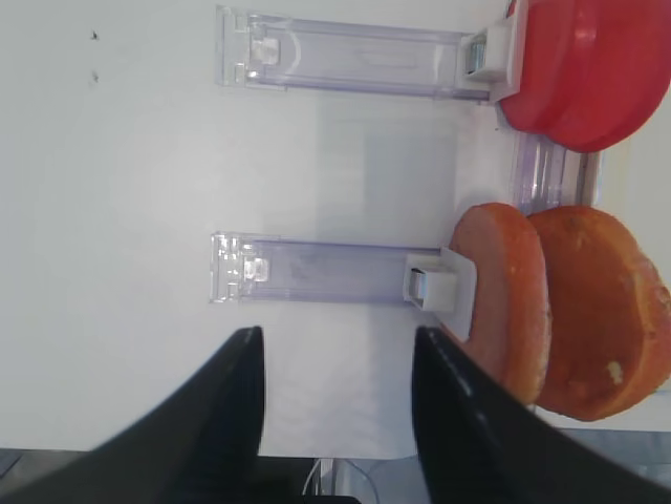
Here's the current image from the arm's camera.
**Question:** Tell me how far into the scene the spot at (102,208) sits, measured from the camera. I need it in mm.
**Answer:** 275 mm

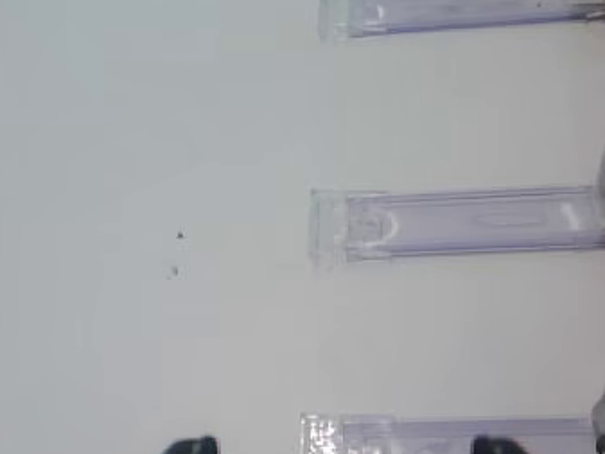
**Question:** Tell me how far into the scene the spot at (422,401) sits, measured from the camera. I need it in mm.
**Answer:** 342 mm

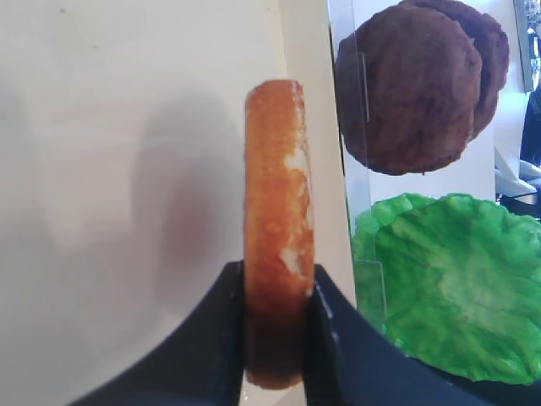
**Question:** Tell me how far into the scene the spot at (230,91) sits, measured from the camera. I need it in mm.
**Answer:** 198 mm

